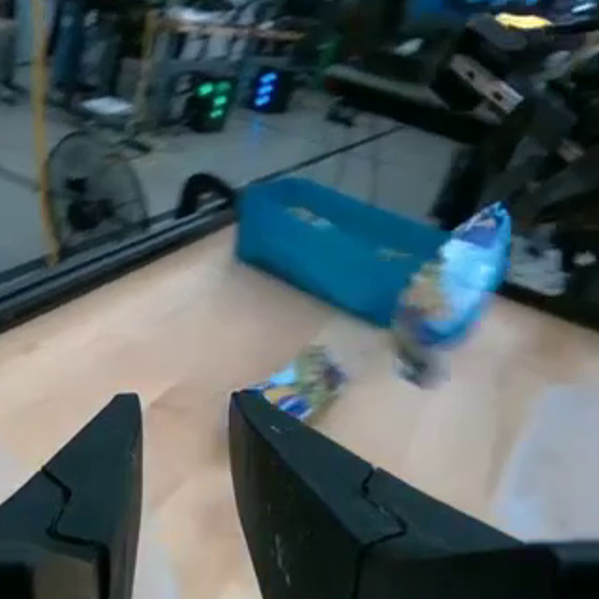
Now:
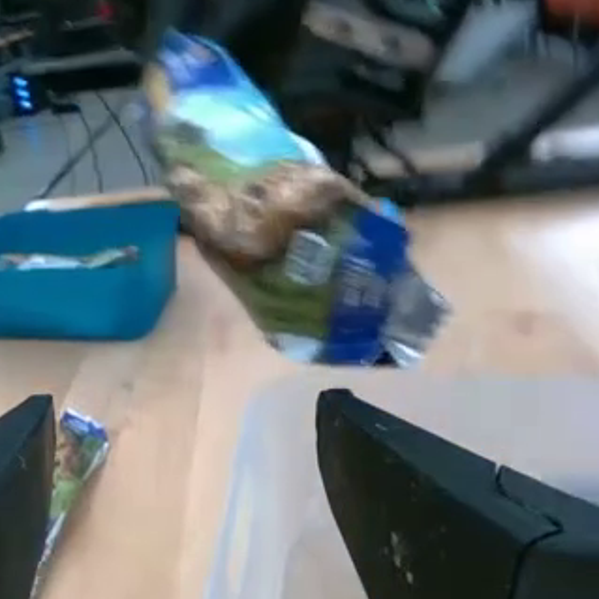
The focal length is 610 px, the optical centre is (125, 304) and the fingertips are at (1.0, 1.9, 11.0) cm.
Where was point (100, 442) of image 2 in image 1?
[342, 379]
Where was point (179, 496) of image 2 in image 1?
[401, 447]
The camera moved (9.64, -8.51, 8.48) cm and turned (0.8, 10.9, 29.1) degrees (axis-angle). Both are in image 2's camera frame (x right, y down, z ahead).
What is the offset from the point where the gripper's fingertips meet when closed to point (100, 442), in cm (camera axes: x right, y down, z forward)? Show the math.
Same point in image 1: (342, 379)
Lens distortion: small
Corrected for the turn = (342, 379) rotated by (-0.8, -10.9, -29.1) degrees = (233, 302)
Disparity in y = 302 - 442 = -140 px
Pixels from centre = 302 - 304 = -2 px
Depth = (focal length · move down - pixels from centre · move ahead) / disparity = (610 · (-8.51) - (-2) · 8.48) / (-140) = (-5191.1 - (-16.96)) / (-140) = -5174.14 / (-140) = 37.0 cm
Right of the camera = (x - centre x) · depth / focal length = (100 - 125) · 37.0 / 610 = -1.5 cm
Down from the camera = (y - centre y) · depth / focal length = (442 - 304) · 37.0 / 610 = 8.4 cm
Offset = (right, down, depth) - fingertips = (-1.5, 8.4, 37.0) - (1.0, 1.9, 11.0) = (-2.5, 6.5, 26.0) cm
Between the fingers? no
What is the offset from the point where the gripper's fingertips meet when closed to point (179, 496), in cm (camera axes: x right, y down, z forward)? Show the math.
Same point in image 1: (401, 447)
Lens distortion: small
Corrected for the turn = (401, 447) rotated by (-0.8, -10.9, -29.1) degrees = (309, 331)
Disparity in y = 331 - 496 = -165 px
Pixels from centre = 331 - 304 = 27 px
Depth = (focal length · move down - pixels from centre · move ahead) / disparity = (610 · (-8.51) - 27 · 8.48) / (-165) = (-5191.1 - 228.96) / (-165) = -5420.06 / (-165) = 32.8 cm
Right of the camera = (x - centre x) · depth / focal length = (179 - 125) · 32.8 / 610 = 2.9 cm
Down from the camera = (y - centre y) · depth / focal length = (496 - 304) · 32.8 / 610 = 10.3 cm
Offset = (right, down, depth) - fingertips = (2.9, 10.3, 32.8) - (1.0, 1.9, 11.0) = (1.9, 8.4, 21.8) cm
Between the fingers? no
